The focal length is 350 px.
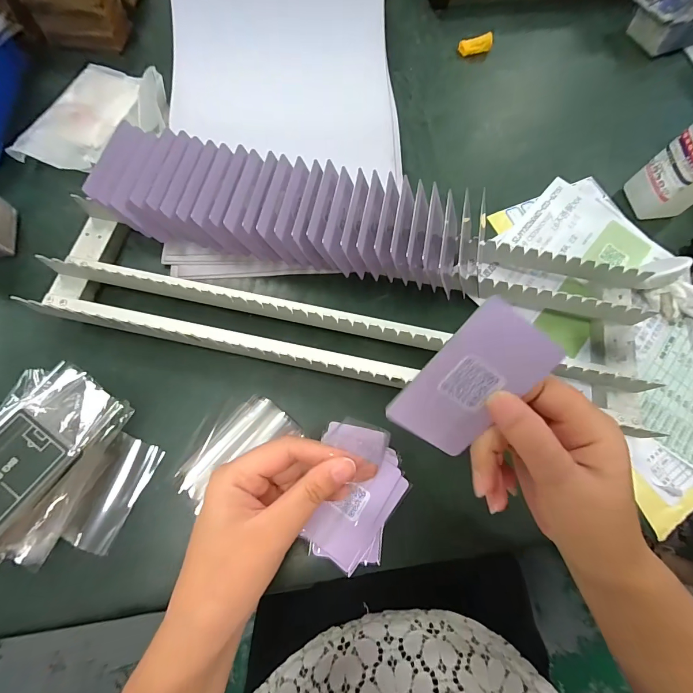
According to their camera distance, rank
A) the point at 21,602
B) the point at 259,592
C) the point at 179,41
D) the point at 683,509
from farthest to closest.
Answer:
the point at 179,41 > the point at 683,509 > the point at 21,602 > the point at 259,592

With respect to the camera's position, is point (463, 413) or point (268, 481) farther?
point (268, 481)

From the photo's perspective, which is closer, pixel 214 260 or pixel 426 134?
pixel 214 260

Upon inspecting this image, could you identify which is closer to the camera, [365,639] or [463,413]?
[463,413]

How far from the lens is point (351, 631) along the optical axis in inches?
13.77

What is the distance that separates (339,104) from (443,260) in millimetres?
237

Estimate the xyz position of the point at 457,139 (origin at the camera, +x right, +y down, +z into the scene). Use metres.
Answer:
(0.142, -0.264, 0.442)

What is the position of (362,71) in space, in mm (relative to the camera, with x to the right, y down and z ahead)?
(20, -338, 425)

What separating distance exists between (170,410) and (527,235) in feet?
1.360

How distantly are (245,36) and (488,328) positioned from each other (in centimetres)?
48.4

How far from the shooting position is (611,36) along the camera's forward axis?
0.502 meters

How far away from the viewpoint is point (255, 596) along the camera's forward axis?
183 millimetres

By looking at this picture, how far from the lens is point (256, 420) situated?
1.042 feet

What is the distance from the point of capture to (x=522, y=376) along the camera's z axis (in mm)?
182

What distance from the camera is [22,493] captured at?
243 mm

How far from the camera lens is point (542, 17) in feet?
1.667

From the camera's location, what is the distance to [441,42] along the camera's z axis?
489 millimetres

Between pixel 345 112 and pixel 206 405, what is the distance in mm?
378

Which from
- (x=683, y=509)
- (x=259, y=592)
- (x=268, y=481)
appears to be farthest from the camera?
(x=683, y=509)

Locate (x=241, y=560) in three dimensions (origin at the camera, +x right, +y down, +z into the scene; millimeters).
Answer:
(-55, 113, 182)

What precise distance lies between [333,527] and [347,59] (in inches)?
20.69

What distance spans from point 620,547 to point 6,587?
1.396 feet

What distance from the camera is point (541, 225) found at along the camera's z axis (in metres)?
0.395
